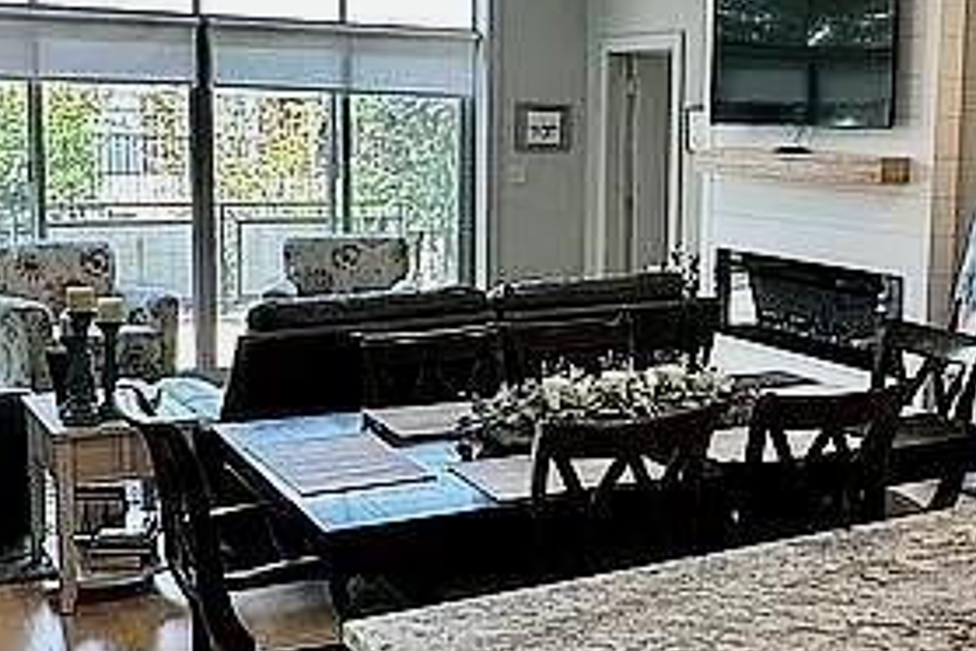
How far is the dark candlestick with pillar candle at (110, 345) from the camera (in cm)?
477.7
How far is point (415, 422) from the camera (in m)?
4.008
